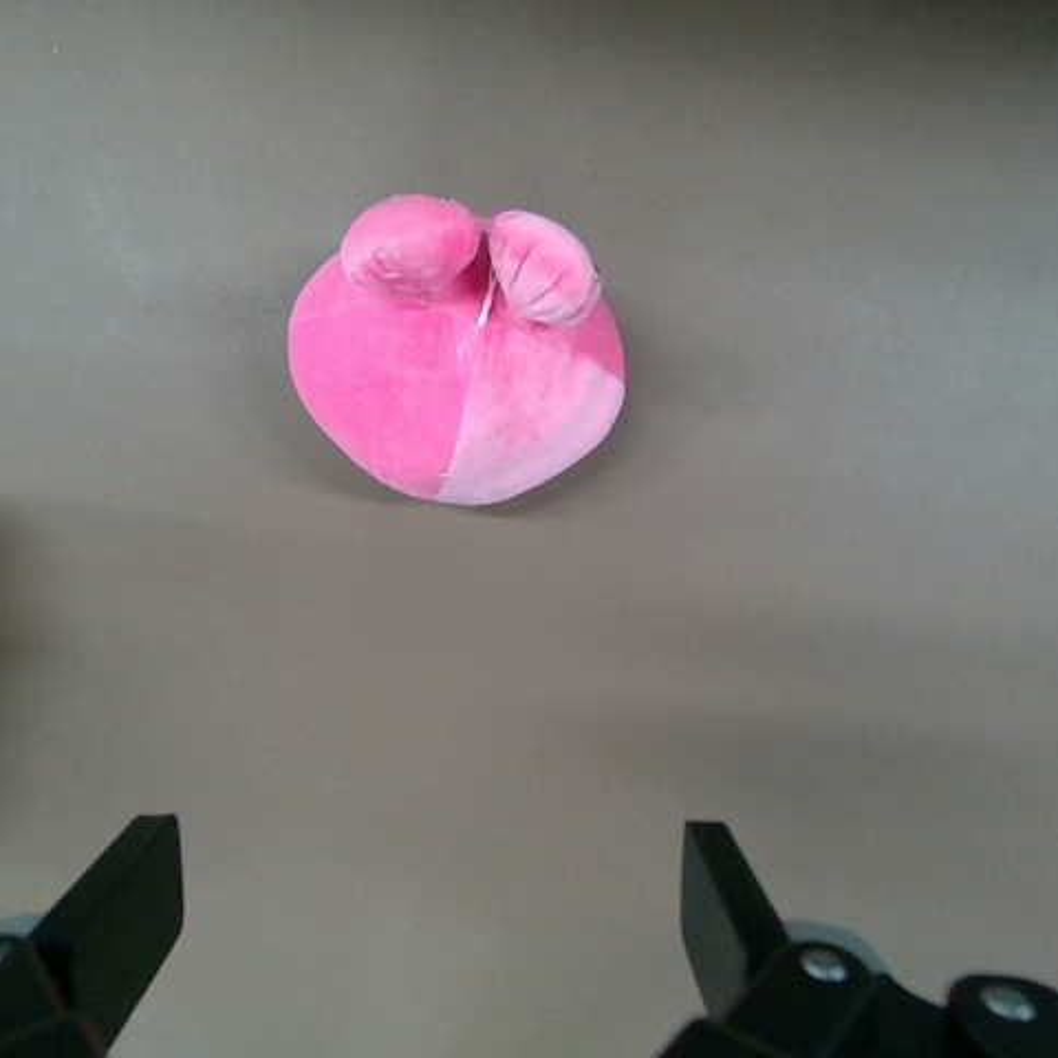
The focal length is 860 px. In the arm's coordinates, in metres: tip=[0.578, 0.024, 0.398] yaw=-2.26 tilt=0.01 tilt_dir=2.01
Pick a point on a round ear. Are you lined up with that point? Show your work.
Round ear: at (411, 243)
Where the gripper would land: (476, 549)
Gap right in the picture ≈ -0.021 m
Gap up in the picture ≈ 0.154 m
Picture right, in the arm's axes = (cos(yaw), sin(yaw)) = (cos(-2.26), sin(-2.26)) = (-0.636, -0.772)
Picture up, in the arm's axes = (-sin(yaw), cos(yaw)) = (0.772, -0.636)
Move = gap right × picture right + gap up × picture up = -0.021 × (-0.636, -0.772) + 0.154 × (0.772, -0.636) = (0.132, -0.082) m
Target = tip + move = (0.578, 0.024) + (0.132, -0.082) = (0.710, -0.058) m
Length of the move = √(0.132² + (-0.082)²) = 0.155 m
Lined up (within 0.02 m)? 0.155 ≥ 0.02, so no
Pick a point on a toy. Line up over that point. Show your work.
Toy: at (455, 340)
Where the gripper would land: (476, 549)
Gap right in the picture ≈ -0.005 m
Gap up in the picture ≈ 0.120 m
Picture right, in the arm's axes = (cos(yaw), sin(yaw)) = (cos(-2.26), sin(-2.26)) = (-0.636, -0.772)
Picture up, in the arm's axes = (-sin(yaw), cos(yaw)) = (0.772, -0.636)
Move = gap right × picture right + gap up × picture up = -0.005 × (-0.636, -0.772) + 0.120 × (0.772, -0.636) = (0.096, -0.072) m
Target = tip + move = (0.578, 0.024) + (0.096, -0.072) = (0.674, -0.048) m
Length of the move = √(0.096² + (-0.072)²) = 0.120 m
Already lined up (within 0.02 m)? 0.120 ≥ 0.02, so no
